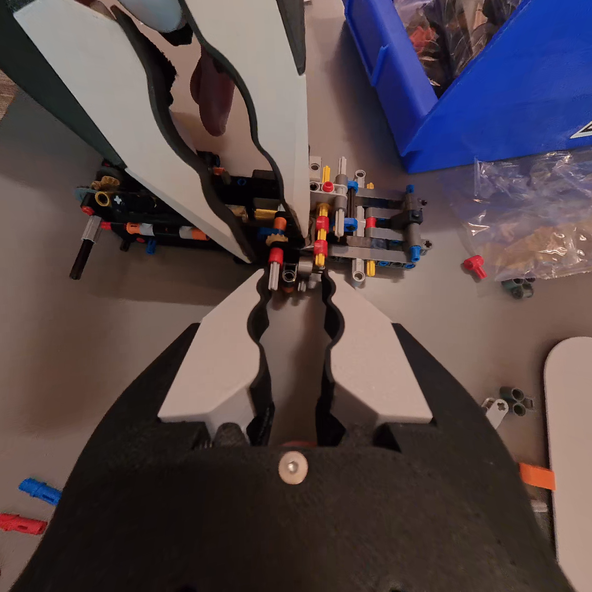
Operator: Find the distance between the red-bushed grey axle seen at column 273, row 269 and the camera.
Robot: 13.0 cm
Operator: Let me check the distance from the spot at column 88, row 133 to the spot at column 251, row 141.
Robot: 12.8 cm
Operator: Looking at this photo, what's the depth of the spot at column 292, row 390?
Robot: 14.2 cm
